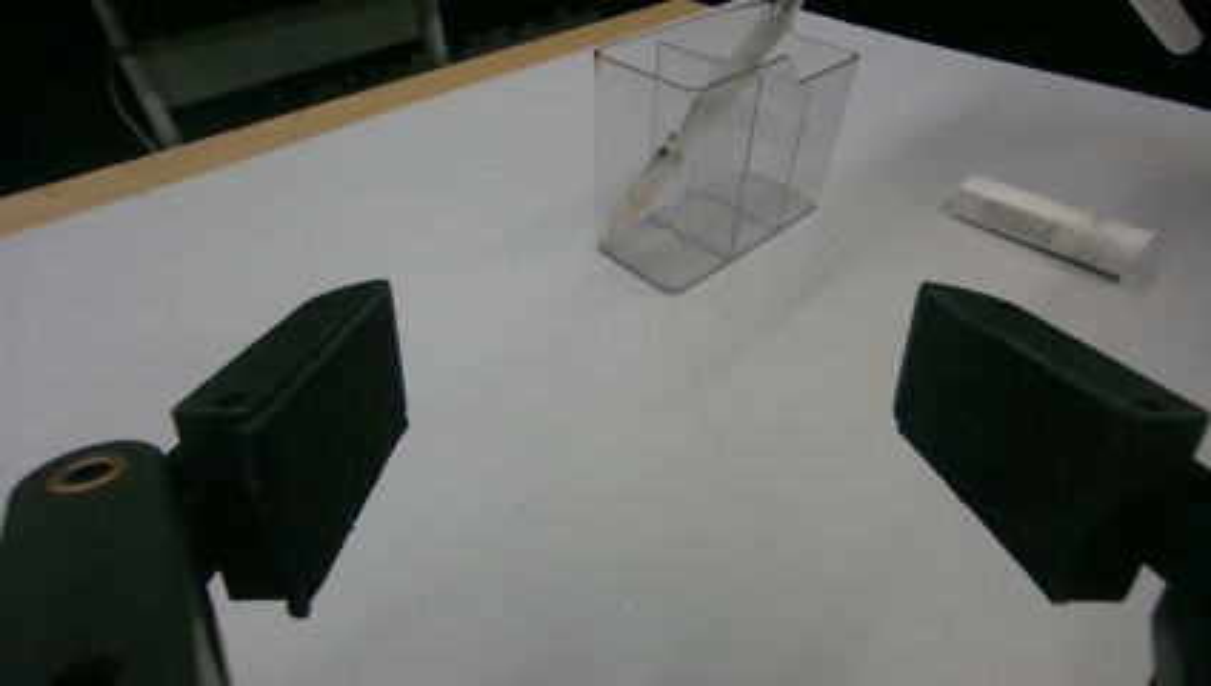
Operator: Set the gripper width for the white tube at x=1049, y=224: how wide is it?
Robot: 1.0 in
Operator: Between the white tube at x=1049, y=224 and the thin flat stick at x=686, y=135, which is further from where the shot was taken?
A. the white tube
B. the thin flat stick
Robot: A.
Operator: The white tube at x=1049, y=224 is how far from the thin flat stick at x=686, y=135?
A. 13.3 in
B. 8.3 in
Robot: B.
